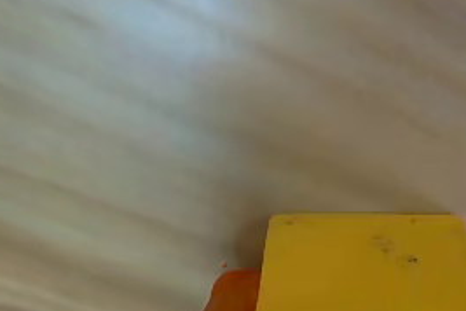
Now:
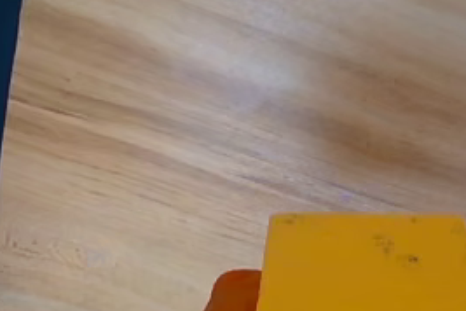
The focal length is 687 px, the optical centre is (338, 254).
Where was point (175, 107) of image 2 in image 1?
[76, 310]
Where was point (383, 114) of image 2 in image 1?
out of view
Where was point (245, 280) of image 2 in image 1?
on the gripper
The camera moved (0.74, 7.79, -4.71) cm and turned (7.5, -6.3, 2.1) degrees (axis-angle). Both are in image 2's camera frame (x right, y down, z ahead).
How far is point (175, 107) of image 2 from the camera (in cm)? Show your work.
In image 1: (76, 310)
Lens distortion: small
With the camera's turn undone = (76, 310) rotated by (-7.5, 6.3, -2.1) degrees = (159, 407)
Disparity in y = 407 − 107 = 300 px
Pixels from centre = 407 − 254 = 153 px
Depth = (focal length × move down − pixels from centre × move ahead) ÷ disparity = (687 × 7.79 − 153 × (-4.71)) ÷ 300 = (5351.73 − (-720.63)) ÷ 300 = 6072.36 ÷ 300 = 20.2 cm
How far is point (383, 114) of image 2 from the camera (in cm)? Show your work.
In image 1: out of view, so can't triangulate
Depth by eye ≈ 20.1 cm
